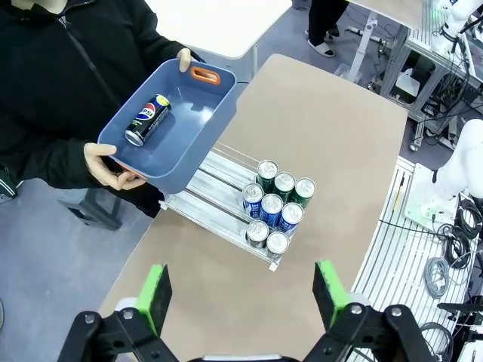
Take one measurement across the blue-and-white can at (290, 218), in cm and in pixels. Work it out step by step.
Real size ≈ 4.6 cm
Opposite edges: (281, 214), (299, 222)
Size in pixels = √((299 - 281)² + (222 - 214)²) = 20 px
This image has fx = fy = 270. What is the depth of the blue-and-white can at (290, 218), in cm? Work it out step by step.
Distance from the camera = focal length · real size / size in pixels = 270 · 4.6 / 20 = 62.1 cm
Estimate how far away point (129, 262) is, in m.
0.723
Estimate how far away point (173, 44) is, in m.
0.636
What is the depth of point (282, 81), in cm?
96.1
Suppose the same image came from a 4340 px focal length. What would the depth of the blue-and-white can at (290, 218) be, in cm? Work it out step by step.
Distance from the camera = focal length · real size / size in pixels = 4340 · 4.6 / 20 = 998.2 cm
